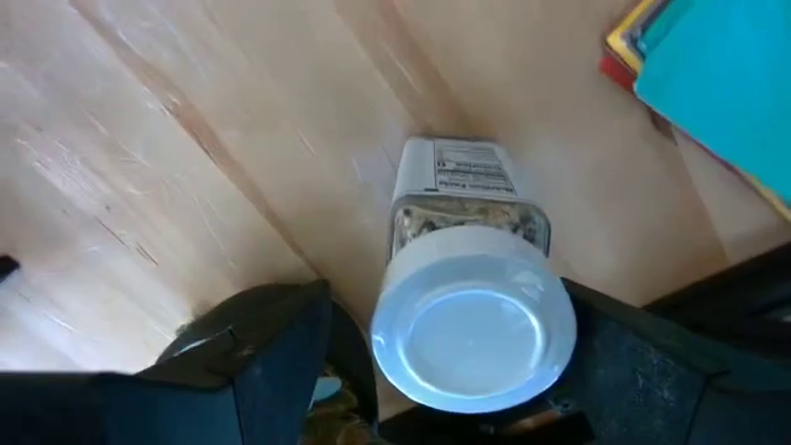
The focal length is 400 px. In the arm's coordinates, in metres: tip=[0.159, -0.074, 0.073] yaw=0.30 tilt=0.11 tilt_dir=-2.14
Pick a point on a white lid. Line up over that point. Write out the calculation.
White lid: pixel (473, 326)
Where the gripper would land: (434, 296)
Offset right in the picture ≈ 0.008 m
Offset up in the picture ≈ 0.011 m, ignoring height (the point only appears below the landing spot because of the viewpoint)
Picture right, in the arm's axes = (cos(yaw), sin(yaw)) = (cos(0.30), sin(0.30)) = (0.955, 0.296)
Picture up, in the arm's axes = (-sin(yaw), cos(yaw)) = (-0.296, 0.955)
Move = offset right × picture right + offset up × picture up = 0.008 × (0.955, 0.296) + 0.011 × (-0.296, 0.955) = (0.004, 0.013) m
Goal = tip + move = (0.159, -0.074) + (0.004, 0.013) = (0.163, -0.061) m
Length of the move = √(0.004² + 0.013²) = 0.014 m
Already lined up (within 0.02 m)? 0.014 < 0.02, so yes
